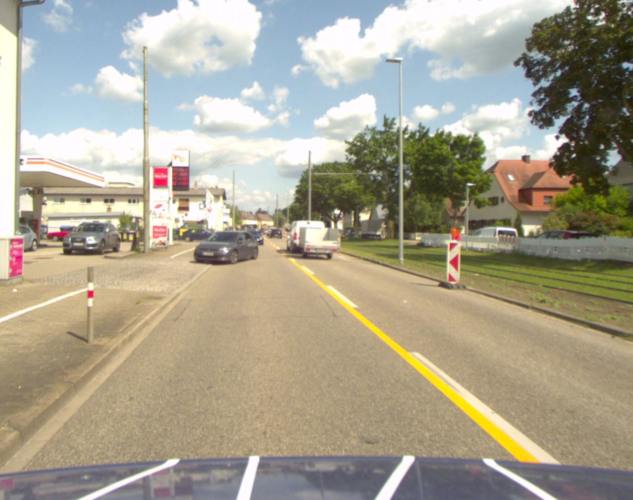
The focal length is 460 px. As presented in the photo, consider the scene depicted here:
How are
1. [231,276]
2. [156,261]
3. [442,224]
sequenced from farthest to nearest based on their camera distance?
1. [442,224]
2. [156,261]
3. [231,276]

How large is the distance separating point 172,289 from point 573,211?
38812 millimetres

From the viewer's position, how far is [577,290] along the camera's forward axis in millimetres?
13425

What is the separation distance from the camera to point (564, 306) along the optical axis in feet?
34.1

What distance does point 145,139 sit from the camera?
74.9 ft

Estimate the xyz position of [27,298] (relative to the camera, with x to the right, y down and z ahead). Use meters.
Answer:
(-6.18, 1.04, 9.01)

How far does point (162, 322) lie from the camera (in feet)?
25.5

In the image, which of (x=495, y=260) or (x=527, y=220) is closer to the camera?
(x=495, y=260)

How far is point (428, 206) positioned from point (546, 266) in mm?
47744

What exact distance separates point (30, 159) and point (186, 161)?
528 inches

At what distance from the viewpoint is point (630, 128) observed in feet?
65.2

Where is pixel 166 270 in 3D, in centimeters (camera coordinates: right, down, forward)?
(-561, 76, 1618)

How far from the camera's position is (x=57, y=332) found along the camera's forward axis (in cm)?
641

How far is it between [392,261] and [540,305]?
11303mm

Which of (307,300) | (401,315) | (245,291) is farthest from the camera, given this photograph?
(245,291)

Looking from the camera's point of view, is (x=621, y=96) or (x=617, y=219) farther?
(x=617, y=219)

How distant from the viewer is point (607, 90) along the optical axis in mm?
20332

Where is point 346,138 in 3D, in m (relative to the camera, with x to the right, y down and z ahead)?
(3.02, -12.80, 52.96)

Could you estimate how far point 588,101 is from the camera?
22.3 metres

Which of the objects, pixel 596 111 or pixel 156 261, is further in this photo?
pixel 596 111

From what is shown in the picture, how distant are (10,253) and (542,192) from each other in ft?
180

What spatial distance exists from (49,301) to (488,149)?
116ft

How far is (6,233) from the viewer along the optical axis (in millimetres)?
10005
